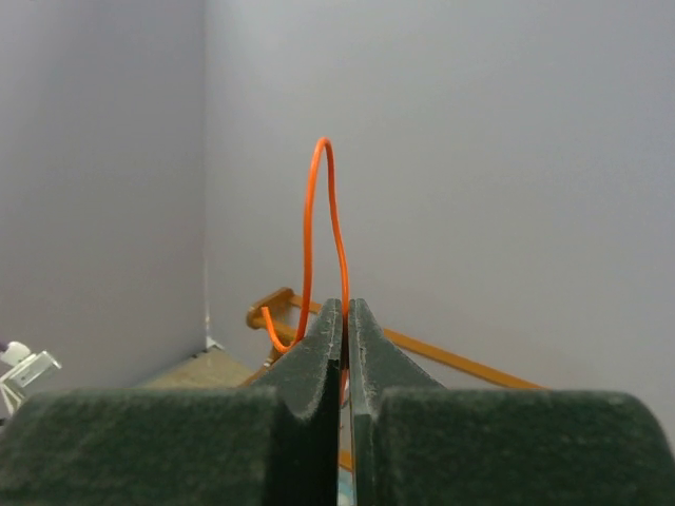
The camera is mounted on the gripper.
In this image, which is closer: the spot at pixel (174, 197) or the spot at pixel (473, 281)?
Options: the spot at pixel (174, 197) | the spot at pixel (473, 281)
Answer: the spot at pixel (473, 281)
Please give distance of the spot at pixel (529, 199) from the spot at pixel (116, 353).
Options: 0.831 m | 2.300 m | 0.500 m | 1.383 m
Answer: 0.831 m
I need to know which is nearer the camera, the spot at pixel (116, 353) or the spot at pixel (406, 40).
Options: the spot at pixel (406, 40) | the spot at pixel (116, 353)
Answer: the spot at pixel (406, 40)
Give the depth of the spot at pixel (529, 199) relative to the camera.
Options: 0.273 m | 0.059 m | 0.127 m | 0.584 m
Answer: 0.584 m
camera to the spot at pixel (142, 257) distance pls
Options: 0.926 m | 0.423 m | 0.285 m | 0.625 m
Answer: 0.926 m
From the camera, how far is the spot at pixel (21, 36)?
Options: 0.430 m | 0.661 m | 0.280 m | 0.182 m
Answer: 0.661 m
